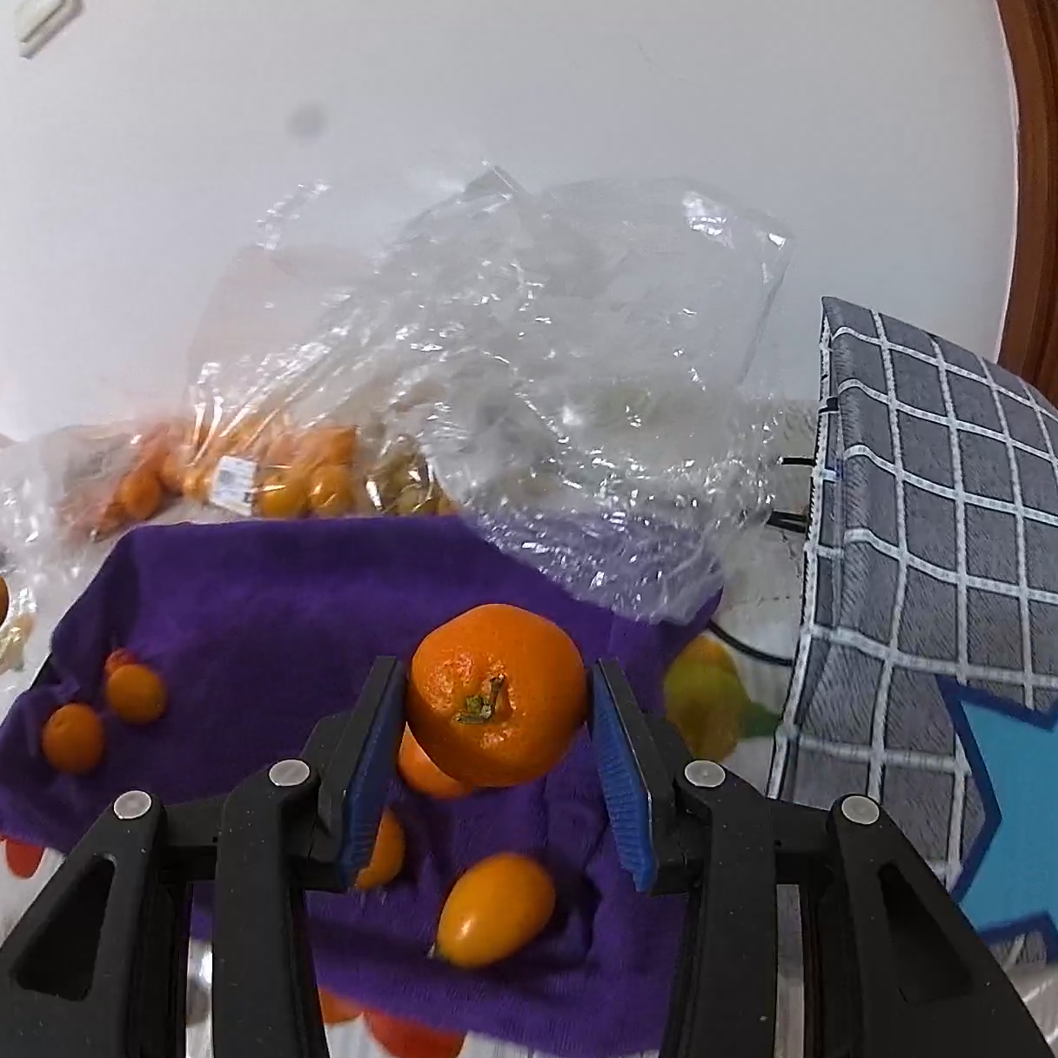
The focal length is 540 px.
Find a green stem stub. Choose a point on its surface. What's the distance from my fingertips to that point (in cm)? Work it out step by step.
Where the fingertips would meet: pixel (501, 682), depth ≈ 12.9 cm
Green stem stub: pixel (478, 706), depth ≈ 10.3 cm
Forward = object depth - fingertip depth = 10.3 - 12.9 = -2.6 cm
Right of the fingertips ≈ -0.5 cm
Down from the fingertips ≈ -0.3 cm
Total distance = √(forward² + right² + down²) = √((-2.6)² + (-0.5)² + (-0.3)²) = 2.7 cm
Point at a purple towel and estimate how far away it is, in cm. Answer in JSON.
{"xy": [261, 624], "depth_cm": 27.4}
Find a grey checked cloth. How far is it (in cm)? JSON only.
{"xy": [957, 502], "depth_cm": 18.4}
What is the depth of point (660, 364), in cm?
21.0
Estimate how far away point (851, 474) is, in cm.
19.6
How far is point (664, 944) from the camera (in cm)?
11.1
